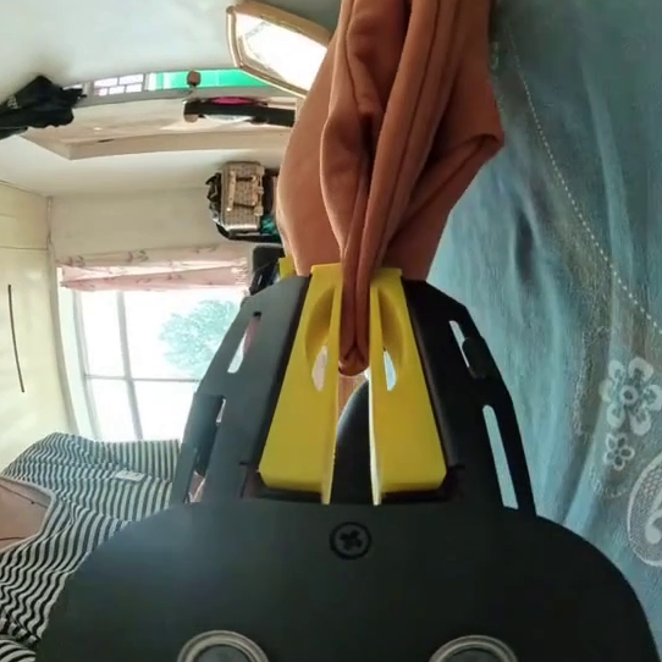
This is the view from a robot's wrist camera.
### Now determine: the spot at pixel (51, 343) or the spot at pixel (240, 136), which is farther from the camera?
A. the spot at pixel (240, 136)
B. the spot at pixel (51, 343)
B.

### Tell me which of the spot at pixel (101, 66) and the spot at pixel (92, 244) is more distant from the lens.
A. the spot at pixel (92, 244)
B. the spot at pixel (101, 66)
A.

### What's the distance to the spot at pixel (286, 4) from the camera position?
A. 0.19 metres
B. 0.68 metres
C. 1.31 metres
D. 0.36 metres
B.

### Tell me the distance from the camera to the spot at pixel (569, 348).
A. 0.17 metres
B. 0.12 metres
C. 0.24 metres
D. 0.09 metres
A.

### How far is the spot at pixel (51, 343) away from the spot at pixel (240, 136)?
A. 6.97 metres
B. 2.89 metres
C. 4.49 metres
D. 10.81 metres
B.

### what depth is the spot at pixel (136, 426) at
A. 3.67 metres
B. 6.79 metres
A.

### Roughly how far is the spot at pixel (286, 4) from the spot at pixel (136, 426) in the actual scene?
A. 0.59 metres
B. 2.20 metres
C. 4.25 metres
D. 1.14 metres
C.

